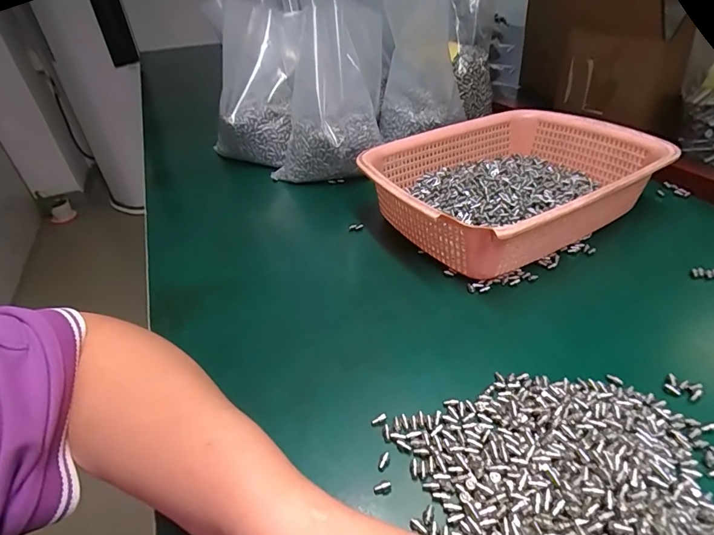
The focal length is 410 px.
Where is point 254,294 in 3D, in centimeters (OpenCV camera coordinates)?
(-17.1, 4.5, 68.9)

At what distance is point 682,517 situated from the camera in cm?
20.8

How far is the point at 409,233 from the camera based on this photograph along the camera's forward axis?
422mm

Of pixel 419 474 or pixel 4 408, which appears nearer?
pixel 4 408

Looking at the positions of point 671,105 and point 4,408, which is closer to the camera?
point 4,408

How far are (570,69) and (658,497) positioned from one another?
0.64m

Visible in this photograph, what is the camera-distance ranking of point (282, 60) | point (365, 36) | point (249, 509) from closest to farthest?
point (249, 509)
point (365, 36)
point (282, 60)

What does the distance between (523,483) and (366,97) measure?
45.8 cm

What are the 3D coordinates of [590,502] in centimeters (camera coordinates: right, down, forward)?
(12.1, 12.2, 21.4)

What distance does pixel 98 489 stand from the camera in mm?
518

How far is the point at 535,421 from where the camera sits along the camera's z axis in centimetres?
26.0

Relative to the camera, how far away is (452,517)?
22.4cm

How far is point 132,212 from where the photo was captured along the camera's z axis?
2.40m

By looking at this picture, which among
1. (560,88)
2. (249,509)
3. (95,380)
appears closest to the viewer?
(249,509)

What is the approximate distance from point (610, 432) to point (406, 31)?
0.49 metres

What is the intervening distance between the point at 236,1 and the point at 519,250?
1.432 ft

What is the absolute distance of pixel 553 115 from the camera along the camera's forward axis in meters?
0.52

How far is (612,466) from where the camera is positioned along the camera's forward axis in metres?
0.23

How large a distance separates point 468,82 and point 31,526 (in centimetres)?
69.2

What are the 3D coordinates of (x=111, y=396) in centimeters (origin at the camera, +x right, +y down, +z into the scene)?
(-13.8, 7.2, 23.1)

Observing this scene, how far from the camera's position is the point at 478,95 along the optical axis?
2.160 feet

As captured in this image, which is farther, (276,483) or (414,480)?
(414,480)

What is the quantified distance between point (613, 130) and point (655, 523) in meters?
0.42
